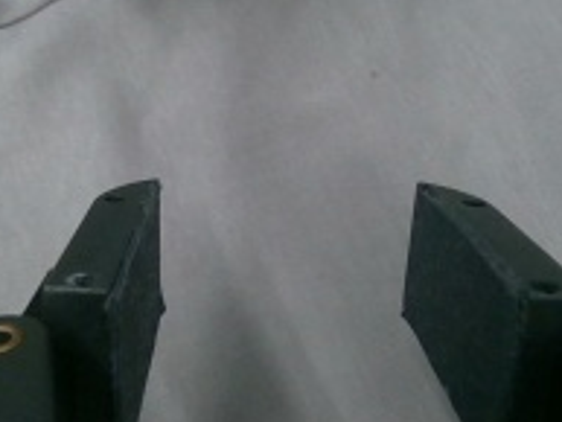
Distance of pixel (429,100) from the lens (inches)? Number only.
6.6
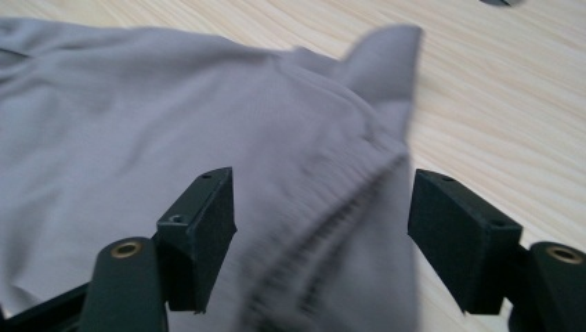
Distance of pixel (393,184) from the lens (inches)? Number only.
7.0
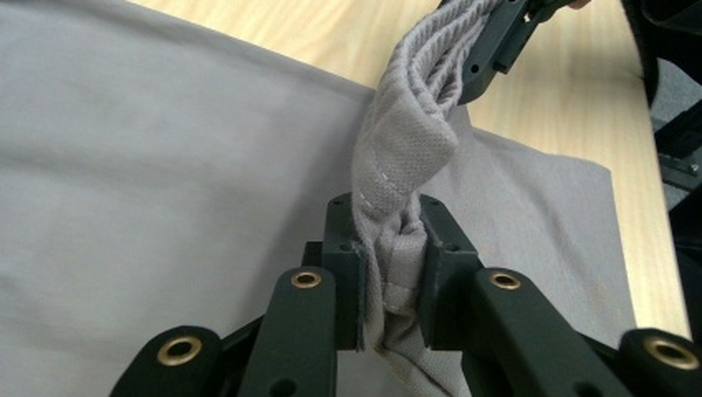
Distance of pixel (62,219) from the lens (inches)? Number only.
6.8
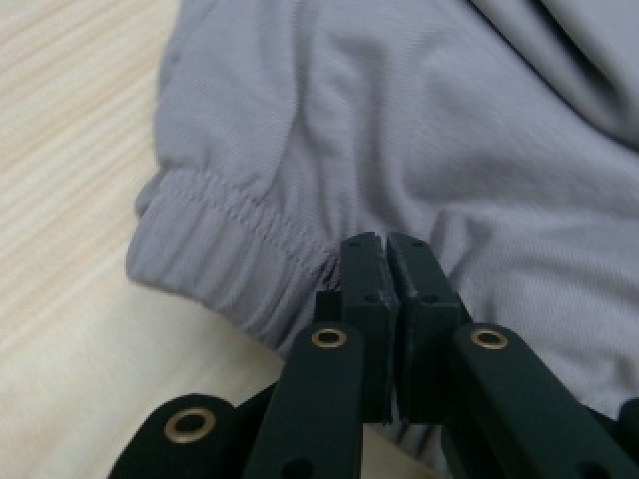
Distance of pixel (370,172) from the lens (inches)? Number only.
5.3
